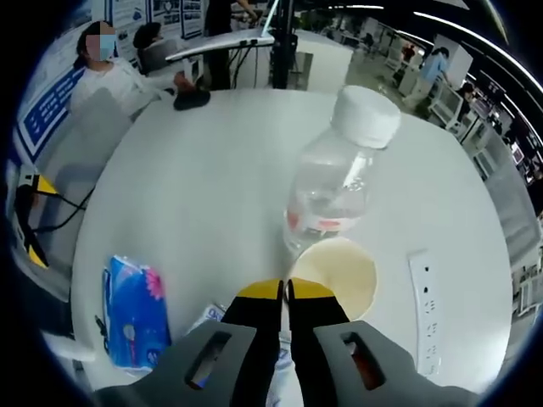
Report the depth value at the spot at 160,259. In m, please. 0.178 m
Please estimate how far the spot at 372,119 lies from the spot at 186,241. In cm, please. 22.2 cm
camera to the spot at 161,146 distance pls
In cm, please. 28.2 cm
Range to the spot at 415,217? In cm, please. 24.3 cm
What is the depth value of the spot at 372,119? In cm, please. 6.3 cm
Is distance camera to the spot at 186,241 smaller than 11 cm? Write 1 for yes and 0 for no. 0
